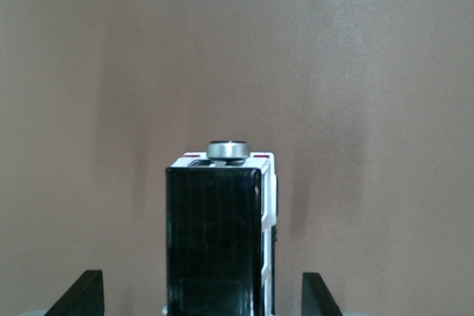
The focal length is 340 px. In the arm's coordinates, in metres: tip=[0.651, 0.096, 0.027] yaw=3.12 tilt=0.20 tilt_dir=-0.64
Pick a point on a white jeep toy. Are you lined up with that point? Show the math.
White jeep toy: at (224, 252)
Spot straight below the gripper: (205, 279)
Offset right in the picture ≈ 0.015 m
Offset up in the picture ≈ 0.022 m
Picture right, in the arm's axes = (cos(yaw), sin(yaw)) = (cos(3.12), sin(3.12)) = (-1.000, 0.022)
Picture up, in the arm's axes = (-sin(yaw), cos(yaw)) = (-0.022, -1.000)
Move = offset right × picture right + offset up × picture up = 0.015 × (-1.000, 0.022) + 0.022 × (-0.022, -1.000) = (-0.015, -0.022) m
Target = tip + move = (0.651, 0.096) + (-0.015, -0.022) = (0.636, 0.074) m
Length of the move = √((-0.015)² + (-0.022)²) = 0.027 m
Lined up (within 0.02 m)? 0.027 ≥ 0.02, so no
